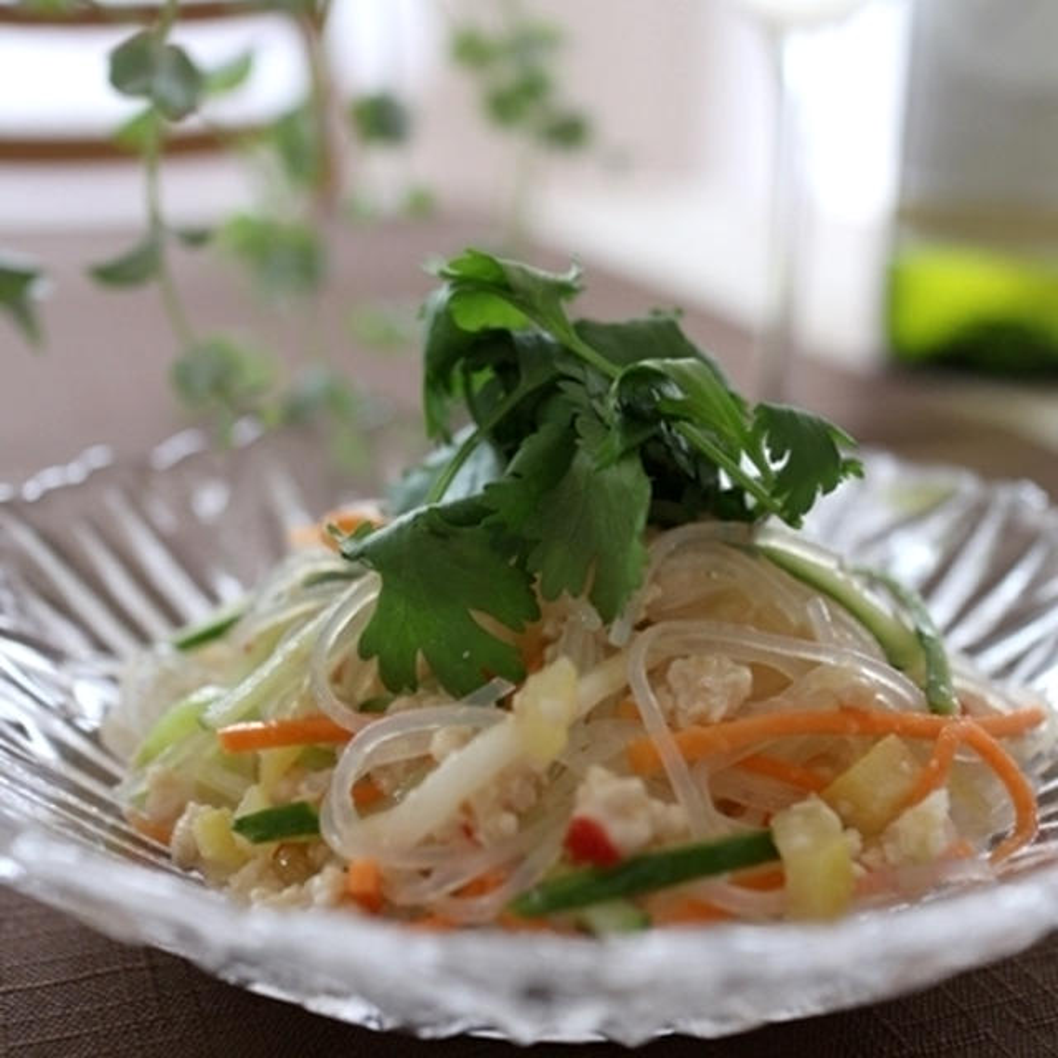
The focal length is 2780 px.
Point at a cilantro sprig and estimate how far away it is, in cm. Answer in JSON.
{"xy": [561, 468], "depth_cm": 37.1}
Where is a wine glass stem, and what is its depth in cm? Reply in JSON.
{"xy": [779, 228], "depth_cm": 62.3}
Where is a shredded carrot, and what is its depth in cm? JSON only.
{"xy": [817, 724], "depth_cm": 36.2}
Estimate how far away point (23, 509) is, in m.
0.475
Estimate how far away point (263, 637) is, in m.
0.406
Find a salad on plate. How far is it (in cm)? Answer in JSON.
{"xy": [576, 667], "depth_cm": 36.4}
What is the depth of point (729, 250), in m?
0.821
